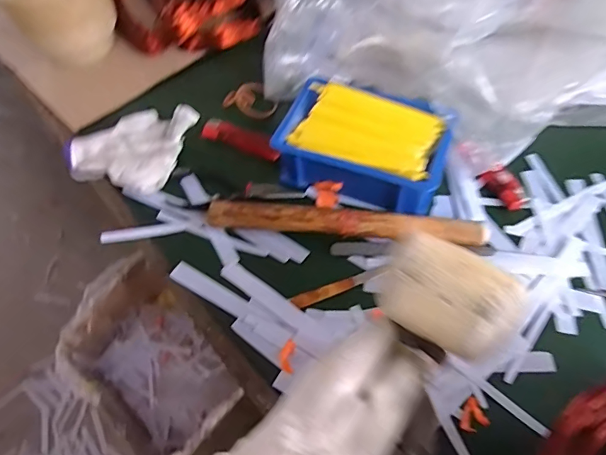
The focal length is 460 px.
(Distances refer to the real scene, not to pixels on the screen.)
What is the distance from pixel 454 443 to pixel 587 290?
0.552 feet

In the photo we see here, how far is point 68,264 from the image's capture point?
4.456ft

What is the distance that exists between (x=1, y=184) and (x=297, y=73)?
152.7 cm

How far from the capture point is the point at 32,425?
110.5cm

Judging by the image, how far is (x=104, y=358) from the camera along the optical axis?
101.5 cm

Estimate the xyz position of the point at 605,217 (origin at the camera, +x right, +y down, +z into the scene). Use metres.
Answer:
(0.267, -0.009, 0.407)

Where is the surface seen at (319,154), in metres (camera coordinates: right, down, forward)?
(0.014, -0.064, 0.401)

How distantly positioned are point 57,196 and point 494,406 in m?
1.517

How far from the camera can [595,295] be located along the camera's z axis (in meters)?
0.366

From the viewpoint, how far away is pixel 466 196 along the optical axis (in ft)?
1.376

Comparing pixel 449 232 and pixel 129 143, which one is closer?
pixel 449 232

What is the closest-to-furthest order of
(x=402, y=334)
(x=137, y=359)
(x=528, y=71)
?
(x=402, y=334) → (x=528, y=71) → (x=137, y=359)

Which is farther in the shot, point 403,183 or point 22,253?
point 22,253

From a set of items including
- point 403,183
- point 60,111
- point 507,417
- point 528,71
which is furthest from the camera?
point 60,111

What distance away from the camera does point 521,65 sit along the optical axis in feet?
1.465

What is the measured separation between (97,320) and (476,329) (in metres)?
0.947

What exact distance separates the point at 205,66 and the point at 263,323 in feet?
1.160

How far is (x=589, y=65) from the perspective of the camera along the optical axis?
444mm

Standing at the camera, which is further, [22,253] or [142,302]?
[22,253]

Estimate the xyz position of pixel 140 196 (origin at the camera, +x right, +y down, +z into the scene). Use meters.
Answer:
(-0.155, -0.029, 0.440)

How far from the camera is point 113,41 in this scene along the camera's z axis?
585mm

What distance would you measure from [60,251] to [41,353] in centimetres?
30.7

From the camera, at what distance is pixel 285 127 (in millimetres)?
418
